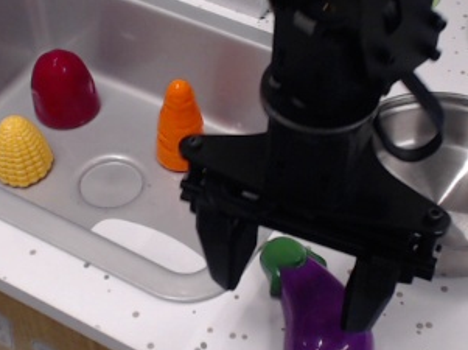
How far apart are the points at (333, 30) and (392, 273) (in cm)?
10.2
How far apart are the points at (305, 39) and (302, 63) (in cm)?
1.0
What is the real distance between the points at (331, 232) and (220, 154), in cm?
5.1
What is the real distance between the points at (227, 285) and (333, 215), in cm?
7.1
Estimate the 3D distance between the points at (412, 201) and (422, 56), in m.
0.061
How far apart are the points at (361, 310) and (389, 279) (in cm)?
2.5
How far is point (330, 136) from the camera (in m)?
0.302
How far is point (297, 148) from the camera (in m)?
0.320
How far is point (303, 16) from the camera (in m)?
0.285
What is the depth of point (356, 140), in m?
0.326
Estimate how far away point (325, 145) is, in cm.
31.4
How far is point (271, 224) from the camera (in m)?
0.362
